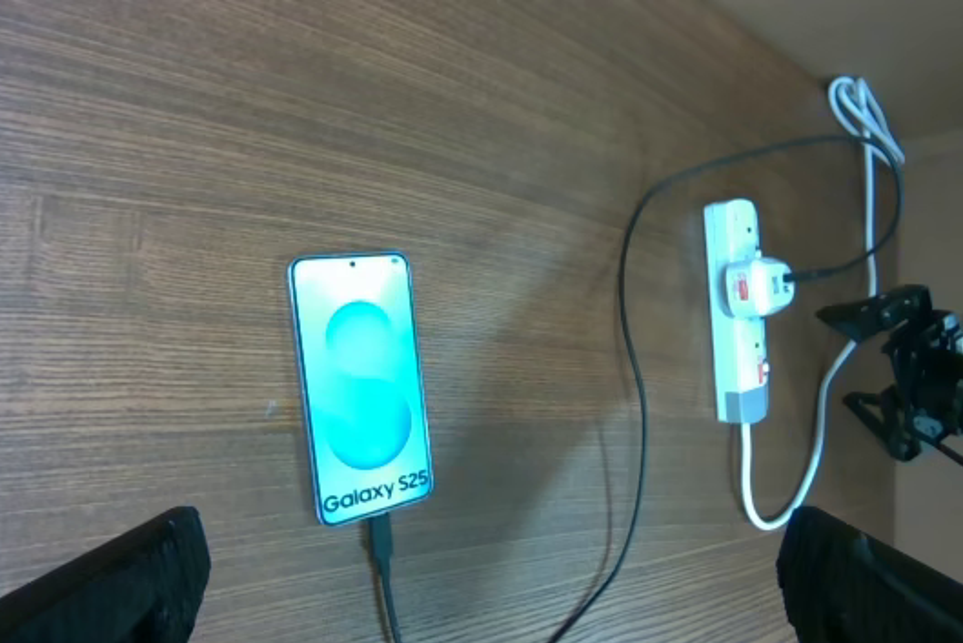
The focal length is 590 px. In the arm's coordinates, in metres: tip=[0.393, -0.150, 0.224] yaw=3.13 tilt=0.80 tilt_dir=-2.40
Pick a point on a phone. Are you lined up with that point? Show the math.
Phone: pixel (354, 303)
Where the gripper would land, going straight down: (201, 415)
Gap right in the image ≈ 0.074 m
Gap up in the image ≈ 0.061 m
Image right, in the arm's axes = (cos(yaw), sin(yaw)) = (cos(3.13), sin(3.13)) = (-1.000, 0.012)
Image up, in the arm's axes = (-sin(yaw), cos(yaw)) = (-0.012, -1.000)
Move = gap right * image right + gap up * image up = 0.074 * (-1.000, 0.012) + 0.061 * (-0.012, -1.000) = (-0.075, -0.060) m
New position = tip + move = (0.393, -0.150) + (-0.075, -0.060) = (0.318, -0.210) m
Distance to move = sqrt((-0.075)^2 + (-0.060)^2) = 0.096 m
Lined up (within 0.02 m)? 0.096 >= 0.02, so no
